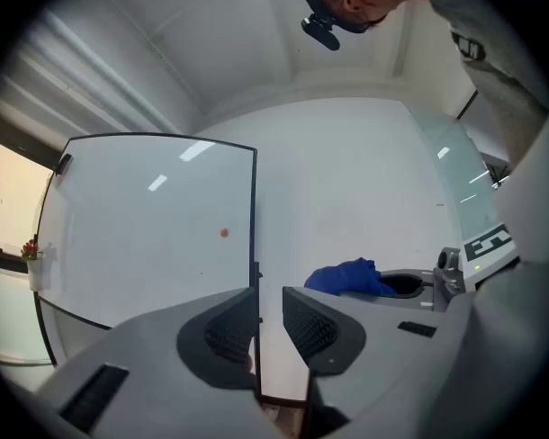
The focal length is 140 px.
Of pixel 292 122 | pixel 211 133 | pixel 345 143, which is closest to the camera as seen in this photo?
pixel 345 143

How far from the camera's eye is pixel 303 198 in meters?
0.804

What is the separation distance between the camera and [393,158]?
0.688m

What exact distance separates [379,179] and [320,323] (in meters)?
0.931

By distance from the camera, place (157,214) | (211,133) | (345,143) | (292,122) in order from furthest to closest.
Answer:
(211,133), (292,122), (345,143), (157,214)

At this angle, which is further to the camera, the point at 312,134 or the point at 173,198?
the point at 312,134

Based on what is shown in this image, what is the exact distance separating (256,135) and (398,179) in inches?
43.68

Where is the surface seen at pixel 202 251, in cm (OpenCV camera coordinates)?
(-28.1, 12.6, 49.0)

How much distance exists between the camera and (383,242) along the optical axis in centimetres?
61.9

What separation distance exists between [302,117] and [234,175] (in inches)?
33.31

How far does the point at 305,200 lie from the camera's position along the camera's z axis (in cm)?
79.8

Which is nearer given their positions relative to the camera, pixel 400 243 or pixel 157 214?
pixel 157 214

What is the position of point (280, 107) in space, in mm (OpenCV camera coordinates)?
(56, -1060, 1069)

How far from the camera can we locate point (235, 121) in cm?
118.8

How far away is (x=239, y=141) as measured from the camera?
107.8cm

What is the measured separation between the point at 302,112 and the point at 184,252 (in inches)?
51.21

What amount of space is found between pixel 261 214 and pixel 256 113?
1051mm

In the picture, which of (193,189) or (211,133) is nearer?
(193,189)

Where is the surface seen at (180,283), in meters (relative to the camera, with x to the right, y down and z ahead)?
(-0.357, 0.245, 0.426)

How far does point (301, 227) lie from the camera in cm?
76.9

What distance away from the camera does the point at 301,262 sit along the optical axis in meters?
0.721

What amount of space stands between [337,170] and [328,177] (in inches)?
3.12

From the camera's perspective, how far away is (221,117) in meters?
1.299
